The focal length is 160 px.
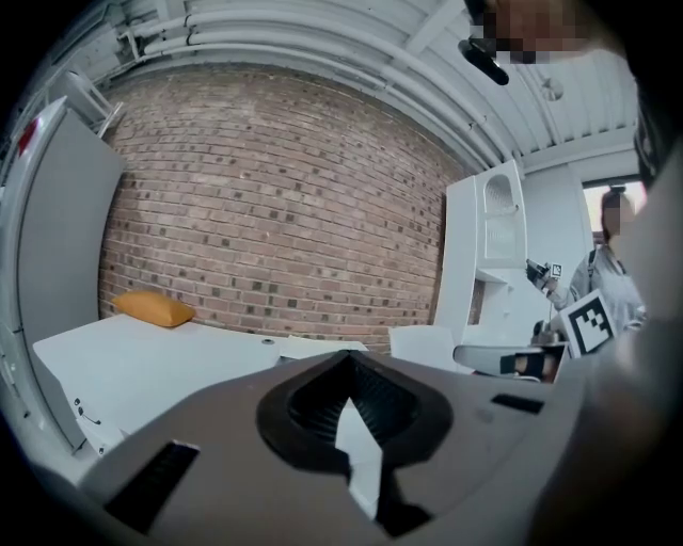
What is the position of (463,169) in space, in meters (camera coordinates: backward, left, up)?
(-1.271, -1.250, 1.075)

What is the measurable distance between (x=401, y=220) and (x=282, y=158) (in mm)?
790

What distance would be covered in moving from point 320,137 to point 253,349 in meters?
1.15

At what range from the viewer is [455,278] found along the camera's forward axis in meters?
0.92

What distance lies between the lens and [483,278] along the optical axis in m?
1.09

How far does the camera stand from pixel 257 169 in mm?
676

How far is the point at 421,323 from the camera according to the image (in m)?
1.06

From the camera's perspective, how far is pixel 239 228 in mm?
665

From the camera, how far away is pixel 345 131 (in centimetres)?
82.8

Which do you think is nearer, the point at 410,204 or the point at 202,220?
the point at 202,220

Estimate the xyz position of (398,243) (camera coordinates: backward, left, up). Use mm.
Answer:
(-966, -344, 177)

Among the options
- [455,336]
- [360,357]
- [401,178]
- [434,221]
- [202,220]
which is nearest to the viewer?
[360,357]

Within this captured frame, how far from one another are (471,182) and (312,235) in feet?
3.73

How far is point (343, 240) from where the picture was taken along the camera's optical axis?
841 millimetres

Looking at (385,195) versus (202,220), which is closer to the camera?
(202,220)

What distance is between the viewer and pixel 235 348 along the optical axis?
0.52 metres

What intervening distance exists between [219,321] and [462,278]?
1.37 metres

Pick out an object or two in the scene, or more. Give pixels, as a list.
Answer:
- table [128, 363]
